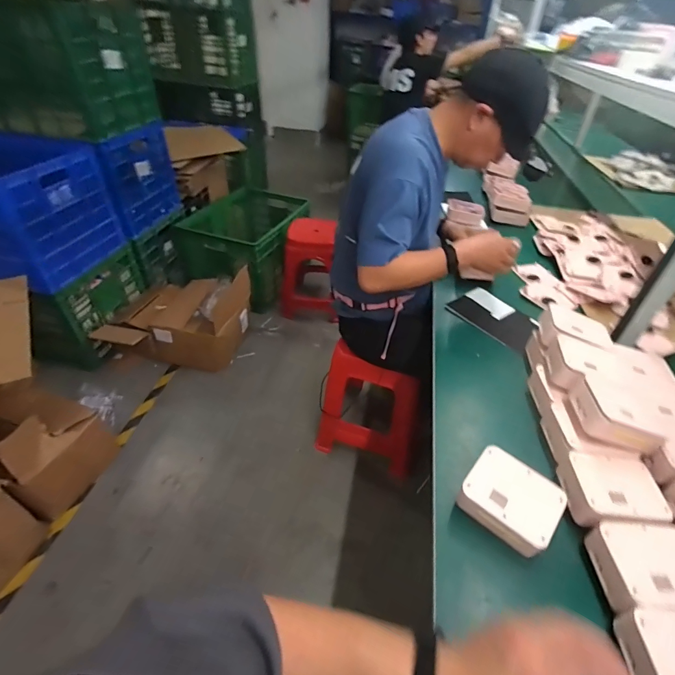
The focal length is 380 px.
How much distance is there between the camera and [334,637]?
352mm

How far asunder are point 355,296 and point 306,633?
0.828m

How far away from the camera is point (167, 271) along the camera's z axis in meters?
2.084

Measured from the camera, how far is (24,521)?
1158 mm

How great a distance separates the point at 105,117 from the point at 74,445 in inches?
48.40

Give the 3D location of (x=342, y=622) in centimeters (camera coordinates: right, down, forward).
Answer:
(0.6, 27.6, 35.9)

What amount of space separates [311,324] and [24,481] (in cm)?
136.7

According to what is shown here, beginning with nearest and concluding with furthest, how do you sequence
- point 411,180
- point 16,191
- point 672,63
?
point 411,180
point 672,63
point 16,191

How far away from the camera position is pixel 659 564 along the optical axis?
0.432 metres

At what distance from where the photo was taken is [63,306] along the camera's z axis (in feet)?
5.000

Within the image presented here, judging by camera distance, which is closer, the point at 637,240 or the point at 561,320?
the point at 561,320

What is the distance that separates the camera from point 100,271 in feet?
5.542

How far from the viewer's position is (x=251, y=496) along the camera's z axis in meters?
1.308

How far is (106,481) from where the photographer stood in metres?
1.353

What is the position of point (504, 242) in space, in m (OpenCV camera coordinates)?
(0.369, -0.208, 0.821)

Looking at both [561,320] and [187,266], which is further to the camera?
[187,266]

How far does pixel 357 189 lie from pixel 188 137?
162.4 cm

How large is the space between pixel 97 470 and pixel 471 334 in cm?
130.5

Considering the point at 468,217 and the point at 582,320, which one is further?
the point at 468,217

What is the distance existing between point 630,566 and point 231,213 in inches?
90.07

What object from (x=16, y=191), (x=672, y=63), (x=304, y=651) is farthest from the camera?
(x=16, y=191)

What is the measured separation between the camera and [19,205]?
1.341m

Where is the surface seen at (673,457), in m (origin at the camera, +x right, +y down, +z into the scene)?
(0.520, 0.186, 0.543)
